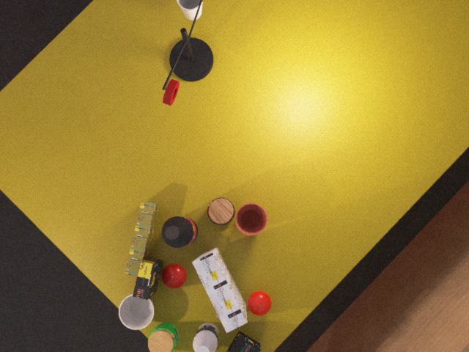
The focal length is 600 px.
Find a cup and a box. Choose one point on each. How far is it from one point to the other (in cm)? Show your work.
Cup: at (251, 218), depth: about 162.5 cm
Box: at (141, 237), depth: about 154.4 cm
Offset in the image plane: about 29.0 cm
Depth offset = 162.5 - 154.4 = 8.1 cm
Distance = sqrt(offset in the image plane^2 + depth offset^2) = sqrt(29.0^2 + 8.1^2) = 30.1 cm
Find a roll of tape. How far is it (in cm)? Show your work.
Location: (171, 92)
Opposite edges: (167, 103), (175, 80)
Size in the image = sqrt((175 - 167)^2 + (103 - 80)^2) = 24 px
Real size: about 6.1 cm
Depth = focal length * real size / size in the image = 600 * 6.1 / 24 = 152.5 cm
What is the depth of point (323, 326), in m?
2.418
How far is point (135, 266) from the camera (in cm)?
153.8
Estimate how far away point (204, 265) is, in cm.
132.0
